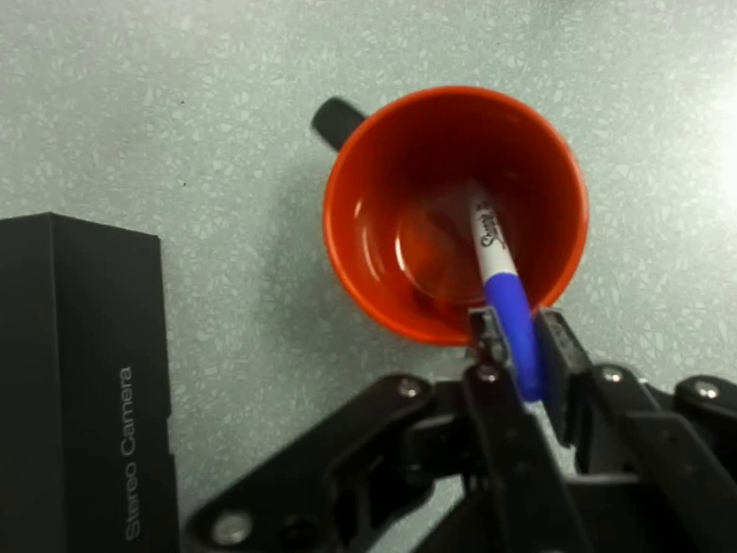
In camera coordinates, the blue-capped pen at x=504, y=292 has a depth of 0.173 m.
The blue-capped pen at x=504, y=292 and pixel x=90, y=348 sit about 0.174 m from each other.
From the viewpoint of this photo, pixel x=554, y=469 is 0.088 m away.
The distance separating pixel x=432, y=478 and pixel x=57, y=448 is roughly 0.166 m.
